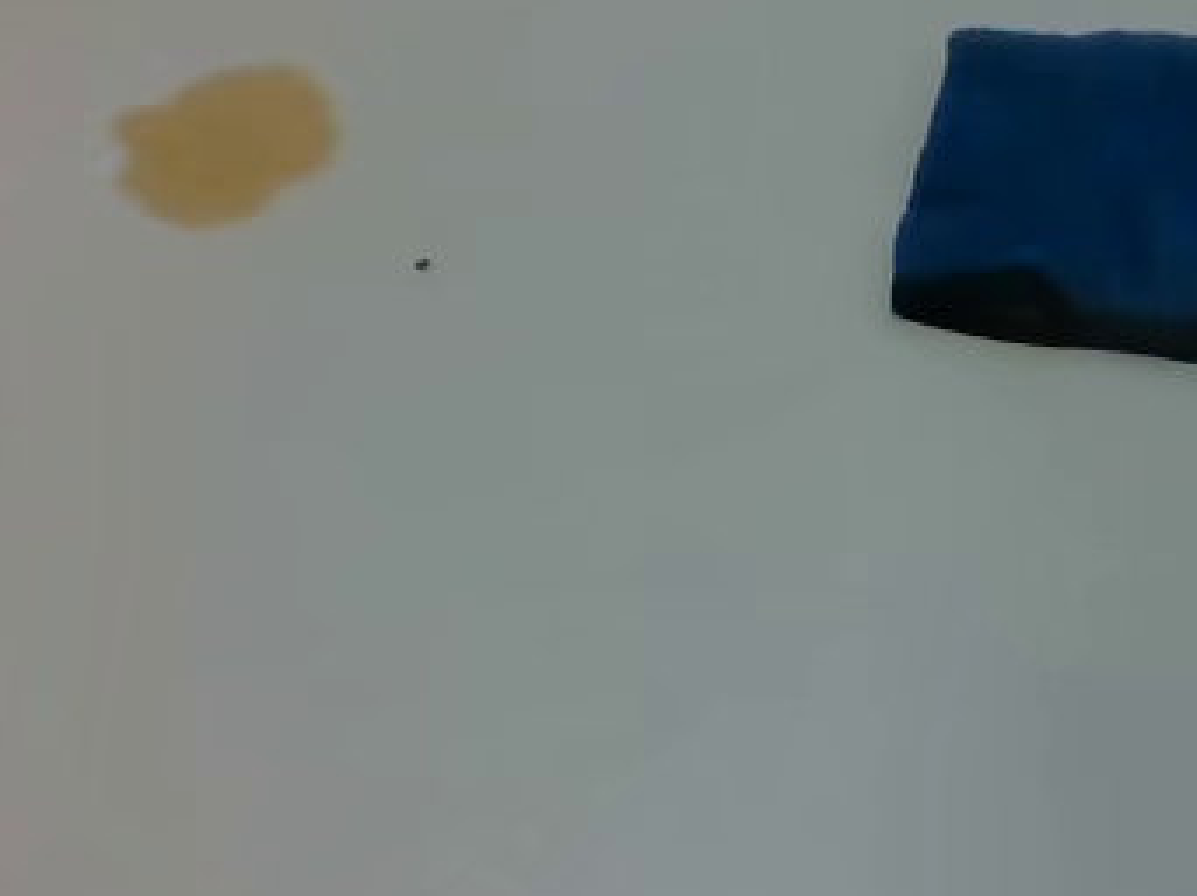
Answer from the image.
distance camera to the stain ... 62.1 cm
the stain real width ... 6.3 cm
